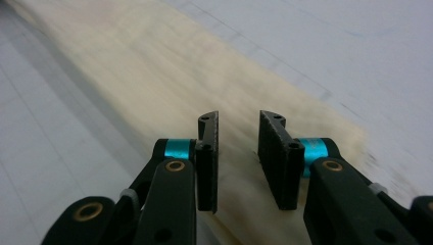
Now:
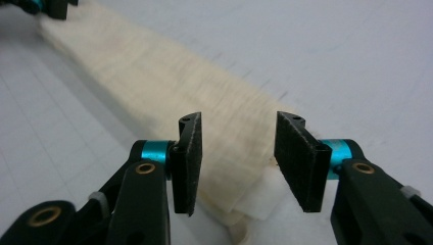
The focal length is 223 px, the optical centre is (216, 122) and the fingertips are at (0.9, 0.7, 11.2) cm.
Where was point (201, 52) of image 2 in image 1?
[214, 29]
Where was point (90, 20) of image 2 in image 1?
out of view
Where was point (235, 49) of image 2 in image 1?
[257, 28]
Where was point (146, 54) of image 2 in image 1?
[147, 32]
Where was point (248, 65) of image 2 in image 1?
[275, 53]
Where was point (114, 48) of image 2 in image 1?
[103, 20]
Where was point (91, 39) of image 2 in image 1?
[67, 3]
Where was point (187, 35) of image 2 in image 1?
[194, 4]
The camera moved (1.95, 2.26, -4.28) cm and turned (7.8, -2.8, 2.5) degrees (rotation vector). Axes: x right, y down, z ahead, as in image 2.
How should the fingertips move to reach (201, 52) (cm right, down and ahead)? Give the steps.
In image 1: (214, 29)
Lens distortion: small
Without the rotation = (214, 29) rotated by (-7.8, 2.8, -2.5) degrees = (222, 63)
Parallax in x = 222 - 201 = 21 px
Pixels from centre = 222 - 216 = 6 px
Depth = (focal length * move right - pixels from centre * move ahead) / parallax = (223 * 1.95 - 6 * (-4.28)) / 21 = (434.85 - (-25.68)) / 21 = 460.53 / 21 = 21.9 cm
Right of the camera = (x - centre x) * depth / focal length = (201 - 216) * 21.9 / 223 = -1.5 cm
Down from the camera = (y - centre y) * depth / focal length = (52 - 122) * 21.9 / 223 = -6.9 cm
Offset = (right, down, depth) - fingertips = (-1.5, -6.9, 21.9) - (0.9, 0.7, 11.2) = (-2.4, -7.6, 10.7) cm
If I closed now, would that point be between the fingertips? no
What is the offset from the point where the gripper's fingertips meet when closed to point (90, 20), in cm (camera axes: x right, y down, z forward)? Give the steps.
In image 1: out of view, so can't triangulate
Depth by eye ≈ 24.6 cm
Right of the camera ≈ -14.1 cm
Down from the camera ≈ -11.3 cm
Offset = (right, down, depth) - fingertips = (-14.1, -11.3, 24.6) - (0.9, 0.7, 11.2) = (-15.0, -12.0, 13.4) cm
If I closed now, would that point be between the fingertips? no
